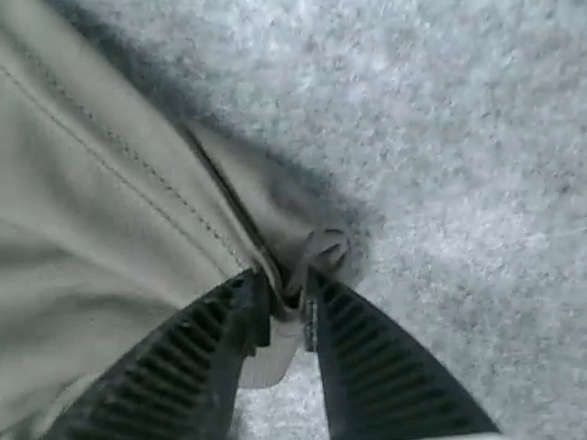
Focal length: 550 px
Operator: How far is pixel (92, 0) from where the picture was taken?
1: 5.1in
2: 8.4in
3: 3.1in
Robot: 1
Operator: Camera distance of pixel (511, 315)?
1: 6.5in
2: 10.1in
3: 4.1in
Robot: 1
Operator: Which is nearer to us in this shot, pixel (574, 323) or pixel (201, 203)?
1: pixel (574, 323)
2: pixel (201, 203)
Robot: 2
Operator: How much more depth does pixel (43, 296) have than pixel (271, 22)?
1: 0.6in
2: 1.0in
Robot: 2
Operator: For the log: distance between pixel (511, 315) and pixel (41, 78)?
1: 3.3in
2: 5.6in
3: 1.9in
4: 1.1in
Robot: 2
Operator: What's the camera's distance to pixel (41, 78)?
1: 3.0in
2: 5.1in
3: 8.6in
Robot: 2
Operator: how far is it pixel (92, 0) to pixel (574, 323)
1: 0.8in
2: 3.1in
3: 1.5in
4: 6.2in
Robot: 4
